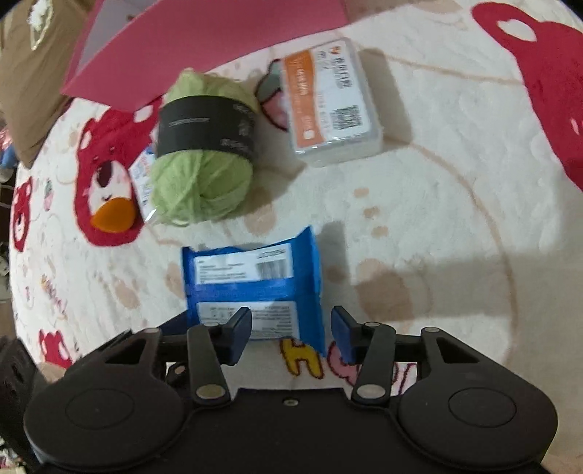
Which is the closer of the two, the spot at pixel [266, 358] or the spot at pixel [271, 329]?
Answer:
spot at pixel [271, 329]
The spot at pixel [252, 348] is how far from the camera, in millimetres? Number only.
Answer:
207
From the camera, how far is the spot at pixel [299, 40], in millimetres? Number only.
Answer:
188
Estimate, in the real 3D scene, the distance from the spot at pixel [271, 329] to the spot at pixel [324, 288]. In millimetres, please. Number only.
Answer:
45
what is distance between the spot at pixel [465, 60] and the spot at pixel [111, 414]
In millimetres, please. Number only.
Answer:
259
